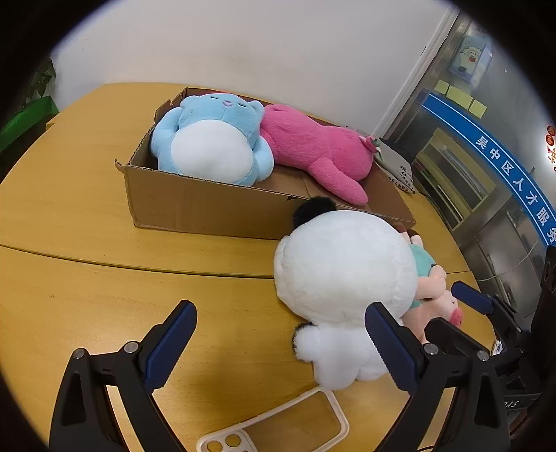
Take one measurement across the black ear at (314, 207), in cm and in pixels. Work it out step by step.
Real span ≈ 4.8 cm
Edge pixels: (293, 217), (332, 200)
Span in the image = √((332 − 293)² + (217 − 200)²) = 43 px
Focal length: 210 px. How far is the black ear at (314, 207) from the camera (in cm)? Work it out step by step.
Depth = focal length × real span / span in the image = 210 × 4.8 / 43 = 23.4 cm
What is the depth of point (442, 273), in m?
0.236
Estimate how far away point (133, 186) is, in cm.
17.4
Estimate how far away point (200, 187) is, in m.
0.196
